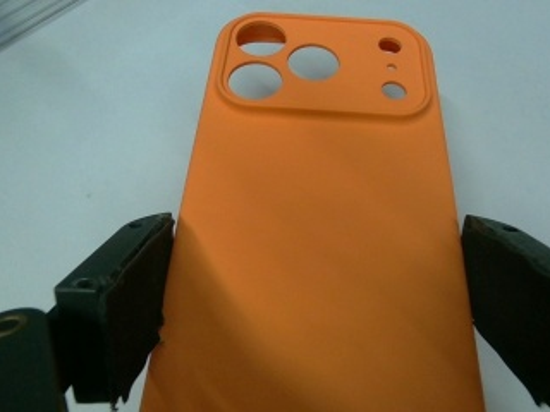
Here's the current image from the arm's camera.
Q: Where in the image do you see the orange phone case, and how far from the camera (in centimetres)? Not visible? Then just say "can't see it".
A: x=317, y=258, 8.2 cm
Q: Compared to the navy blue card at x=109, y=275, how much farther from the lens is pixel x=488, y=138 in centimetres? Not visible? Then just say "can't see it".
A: can't see it
